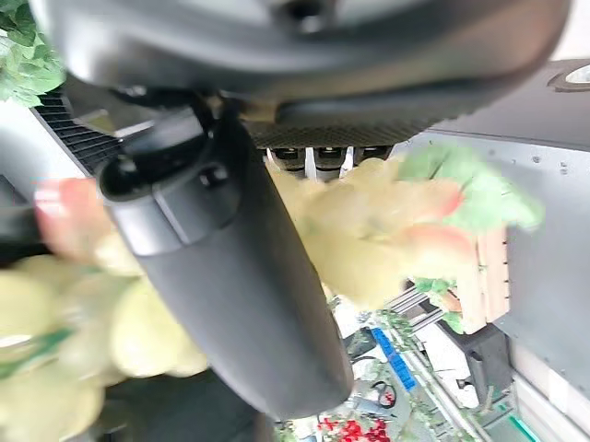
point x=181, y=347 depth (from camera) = 8.6cm.
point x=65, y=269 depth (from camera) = 9.2cm.
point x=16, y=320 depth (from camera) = 8.3cm.
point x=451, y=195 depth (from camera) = 9.5cm.
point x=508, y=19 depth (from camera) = 3.7cm.
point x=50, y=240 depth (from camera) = 9.3cm.
